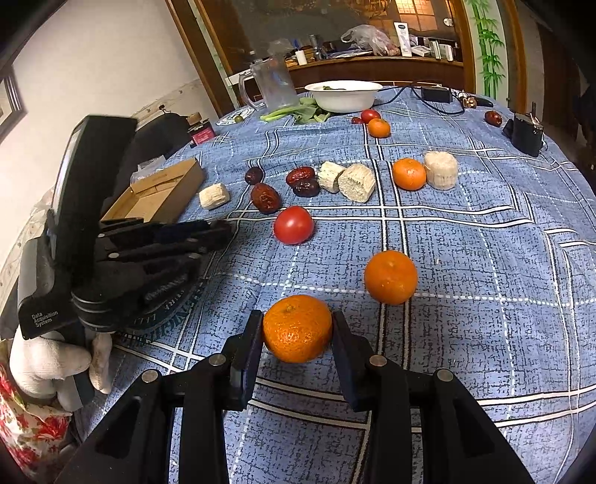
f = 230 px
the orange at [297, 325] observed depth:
0.10 m
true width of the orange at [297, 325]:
0.03 m
